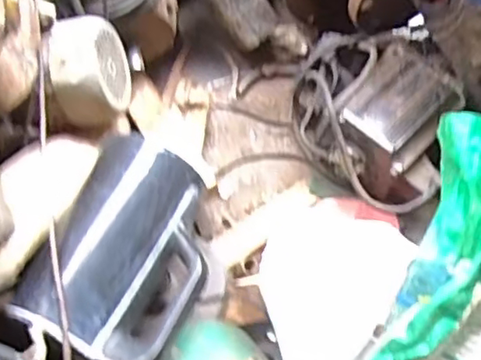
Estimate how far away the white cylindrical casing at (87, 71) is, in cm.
81.9
